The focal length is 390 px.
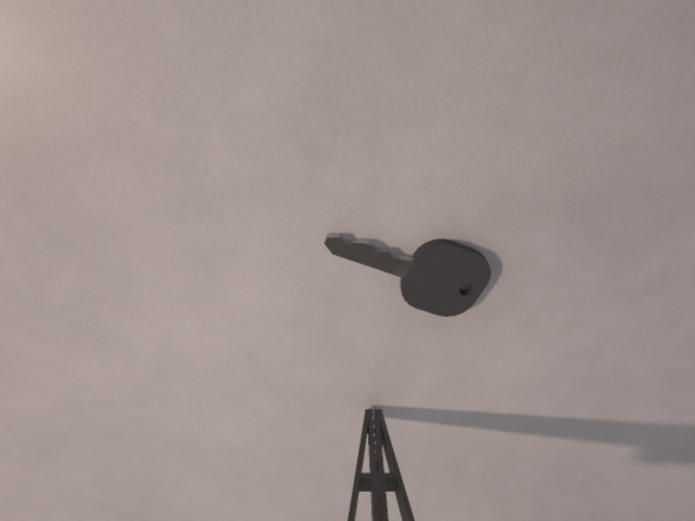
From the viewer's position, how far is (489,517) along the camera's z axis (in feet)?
0.56

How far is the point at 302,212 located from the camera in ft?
0.32

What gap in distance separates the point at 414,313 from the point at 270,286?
0.136 ft

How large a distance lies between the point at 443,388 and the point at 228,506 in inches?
4.42

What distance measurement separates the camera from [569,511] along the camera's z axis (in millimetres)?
167

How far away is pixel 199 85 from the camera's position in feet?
0.27

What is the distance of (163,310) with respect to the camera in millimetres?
113

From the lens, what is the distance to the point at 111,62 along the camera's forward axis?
0.262ft

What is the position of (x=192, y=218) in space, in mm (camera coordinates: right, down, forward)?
(-39, -10, 98)

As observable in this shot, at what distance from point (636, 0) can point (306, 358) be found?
0.12 m

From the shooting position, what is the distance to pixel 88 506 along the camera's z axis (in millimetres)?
170

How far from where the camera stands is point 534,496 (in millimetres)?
161

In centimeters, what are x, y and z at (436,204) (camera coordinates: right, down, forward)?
(2.2, -1.4, 9.5)

